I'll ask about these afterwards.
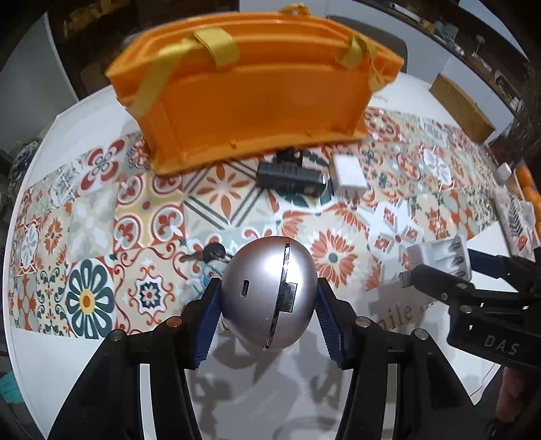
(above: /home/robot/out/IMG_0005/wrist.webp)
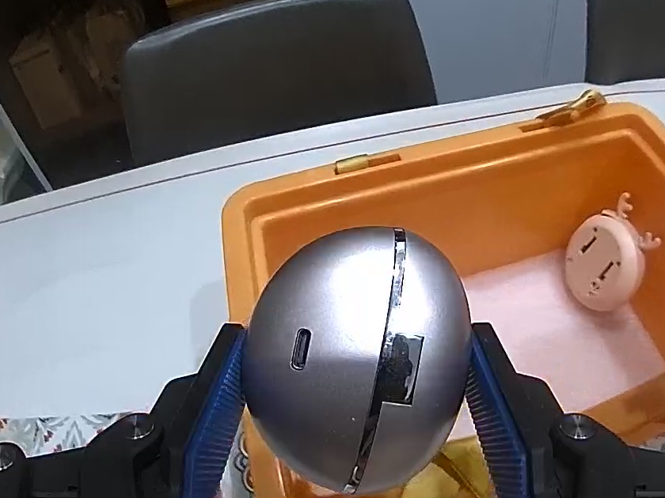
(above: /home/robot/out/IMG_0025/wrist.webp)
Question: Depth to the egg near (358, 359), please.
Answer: 93 mm.

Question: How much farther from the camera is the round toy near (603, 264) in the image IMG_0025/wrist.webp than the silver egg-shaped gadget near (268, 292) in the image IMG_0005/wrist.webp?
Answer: 224 mm.

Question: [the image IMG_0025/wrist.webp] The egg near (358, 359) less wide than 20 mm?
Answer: No.

